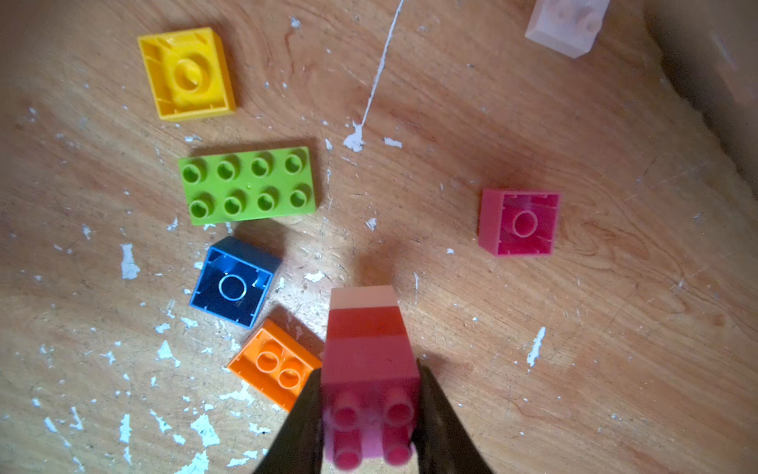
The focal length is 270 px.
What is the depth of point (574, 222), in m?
0.164
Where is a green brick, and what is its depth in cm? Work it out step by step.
Pixel: (251, 185)
Edges: (185, 192), (311, 178)
Apparent size = sqrt((311 - 185)^2 + (192 - 178)^2) = 127 px
Physical size ≈ 6.4 cm
Depth = focal length * physical size / apparent size = 270 * 6.4 / 127 = 13.6 cm
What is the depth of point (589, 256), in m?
0.170
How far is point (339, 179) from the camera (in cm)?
14.7
